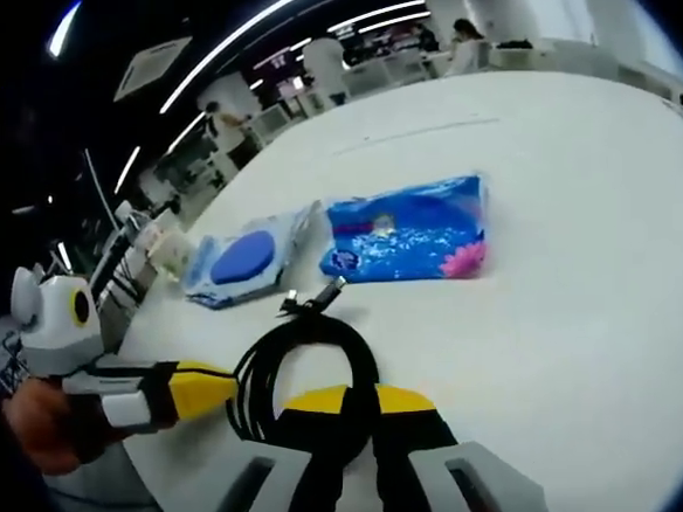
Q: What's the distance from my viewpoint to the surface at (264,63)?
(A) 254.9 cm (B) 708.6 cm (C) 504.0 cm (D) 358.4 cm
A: (A) 254.9 cm
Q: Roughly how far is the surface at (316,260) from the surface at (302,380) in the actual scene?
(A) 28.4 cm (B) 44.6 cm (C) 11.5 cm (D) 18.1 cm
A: (C) 11.5 cm
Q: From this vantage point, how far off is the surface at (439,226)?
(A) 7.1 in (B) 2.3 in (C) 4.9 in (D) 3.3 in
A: (A) 7.1 in
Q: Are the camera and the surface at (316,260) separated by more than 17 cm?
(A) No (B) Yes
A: (B) Yes
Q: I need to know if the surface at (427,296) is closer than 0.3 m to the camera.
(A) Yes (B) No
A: (A) Yes
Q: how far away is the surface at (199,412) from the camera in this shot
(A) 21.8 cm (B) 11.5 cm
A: (B) 11.5 cm
